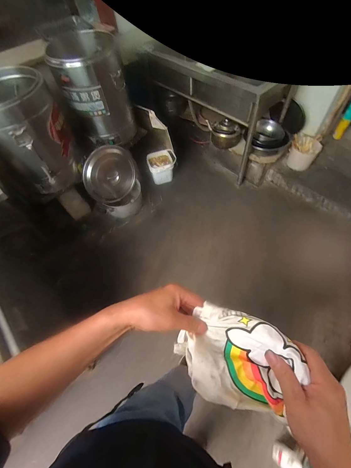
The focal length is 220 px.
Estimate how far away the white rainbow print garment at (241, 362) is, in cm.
30.8
